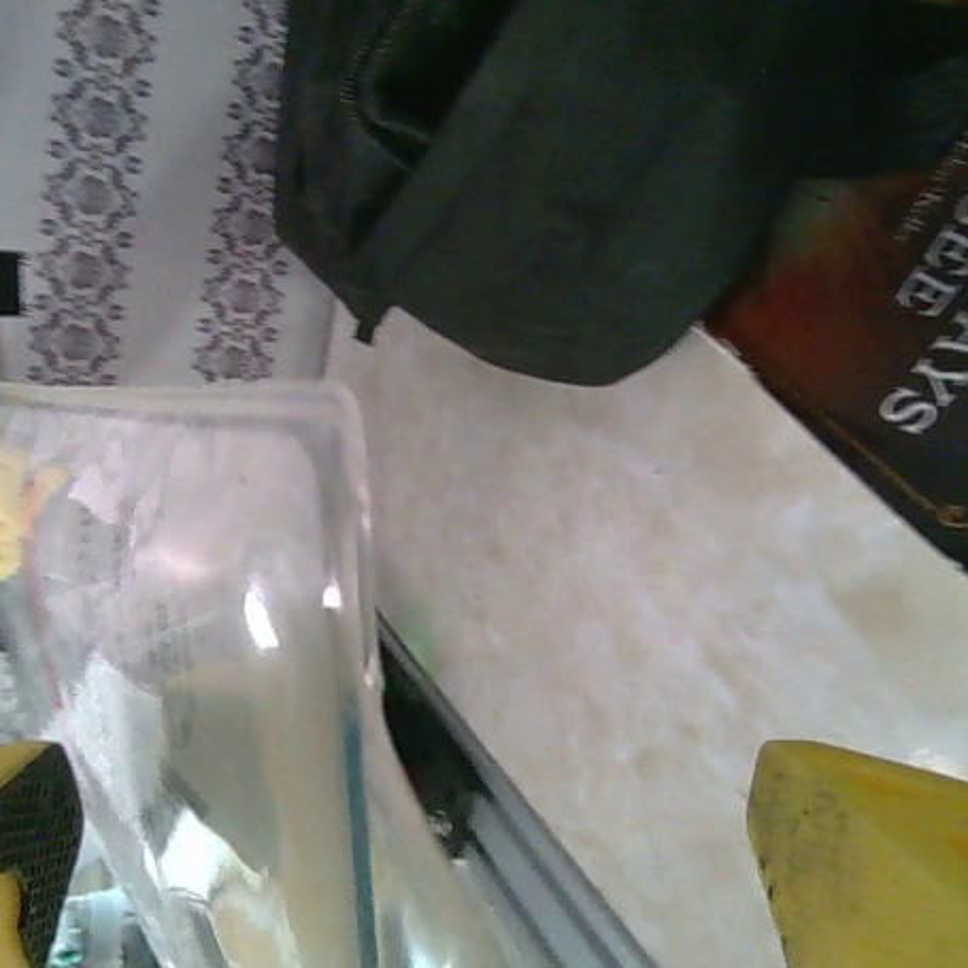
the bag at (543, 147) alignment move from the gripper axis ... right 4 cm / up 5 cm
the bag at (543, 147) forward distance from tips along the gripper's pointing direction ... 18 cm
